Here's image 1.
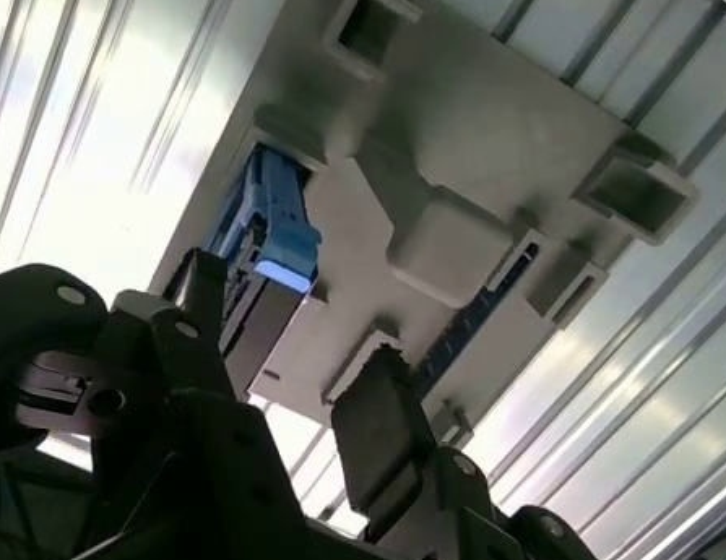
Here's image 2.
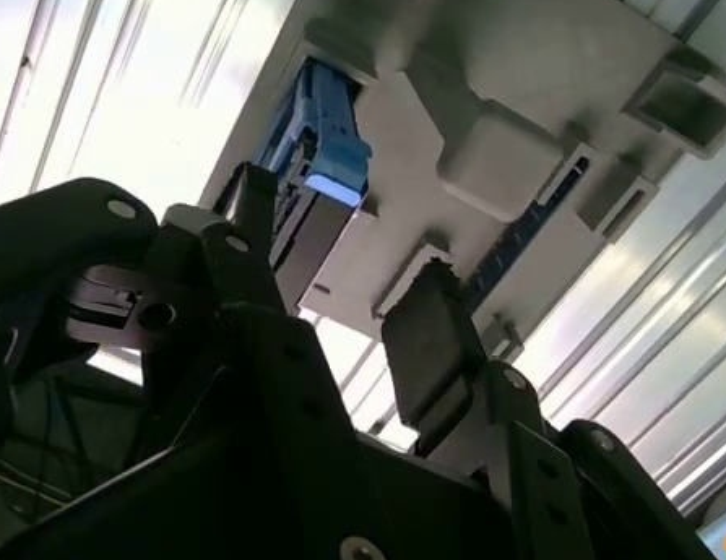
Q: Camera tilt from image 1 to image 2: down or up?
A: Down
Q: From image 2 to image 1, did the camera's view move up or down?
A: Up
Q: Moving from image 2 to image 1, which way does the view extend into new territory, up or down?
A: Up
